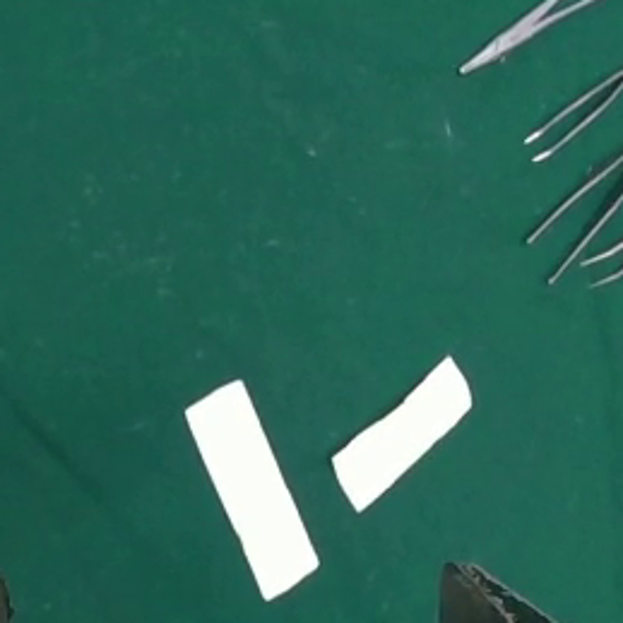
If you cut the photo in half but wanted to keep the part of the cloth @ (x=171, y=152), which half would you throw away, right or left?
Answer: Right
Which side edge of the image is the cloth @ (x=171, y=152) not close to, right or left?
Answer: Right
